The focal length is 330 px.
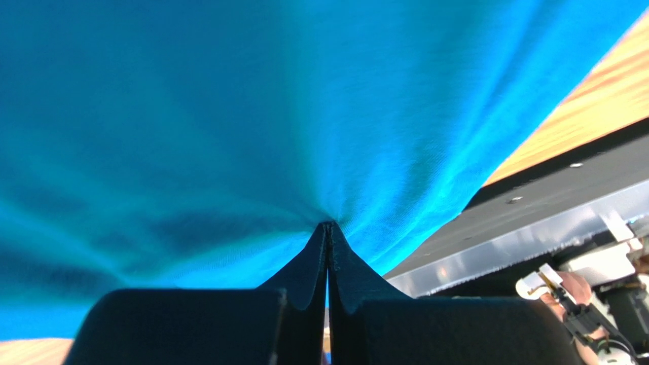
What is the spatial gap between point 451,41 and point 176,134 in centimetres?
7.8

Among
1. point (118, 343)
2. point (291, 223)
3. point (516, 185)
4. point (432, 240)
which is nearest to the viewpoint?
point (118, 343)

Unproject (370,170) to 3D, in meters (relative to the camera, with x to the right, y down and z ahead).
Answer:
(0.015, -0.006, 0.122)

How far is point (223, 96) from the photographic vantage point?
0.277ft

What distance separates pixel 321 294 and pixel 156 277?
0.11 m

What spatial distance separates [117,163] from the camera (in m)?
0.10

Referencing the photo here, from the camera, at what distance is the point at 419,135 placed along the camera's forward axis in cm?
11.1

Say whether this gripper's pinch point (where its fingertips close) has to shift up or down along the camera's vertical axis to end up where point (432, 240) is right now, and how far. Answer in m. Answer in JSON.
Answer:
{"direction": "down", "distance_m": 0.021}

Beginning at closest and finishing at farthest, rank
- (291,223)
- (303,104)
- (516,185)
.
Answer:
(303,104) < (291,223) < (516,185)

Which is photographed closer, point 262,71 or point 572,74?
point 262,71

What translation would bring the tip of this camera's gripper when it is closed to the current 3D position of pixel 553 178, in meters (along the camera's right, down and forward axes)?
(0.132, -0.023, 0.042)

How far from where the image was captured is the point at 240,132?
9.5cm

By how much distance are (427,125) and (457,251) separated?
0.712ft

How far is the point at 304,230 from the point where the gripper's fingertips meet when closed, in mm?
10

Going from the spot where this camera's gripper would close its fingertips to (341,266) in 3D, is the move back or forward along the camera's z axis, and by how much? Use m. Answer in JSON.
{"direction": "back", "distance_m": 0.057}

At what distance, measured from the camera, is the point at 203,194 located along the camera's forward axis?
116 millimetres

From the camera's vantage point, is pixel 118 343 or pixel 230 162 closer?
pixel 118 343

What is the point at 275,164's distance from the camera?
0.358 feet

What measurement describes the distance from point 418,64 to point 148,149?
8.0 cm

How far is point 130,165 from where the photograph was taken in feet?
0.32

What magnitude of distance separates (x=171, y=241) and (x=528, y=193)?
202mm

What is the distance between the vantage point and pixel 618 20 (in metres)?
0.09

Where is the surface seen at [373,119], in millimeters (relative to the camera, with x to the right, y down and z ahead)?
(14, -20, 101)

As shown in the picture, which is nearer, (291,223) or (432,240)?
(291,223)

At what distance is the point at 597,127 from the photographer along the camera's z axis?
0.477 ft

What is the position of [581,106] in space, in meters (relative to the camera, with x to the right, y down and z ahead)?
(0.094, -0.030, 0.121)

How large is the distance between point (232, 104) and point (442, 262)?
293 millimetres
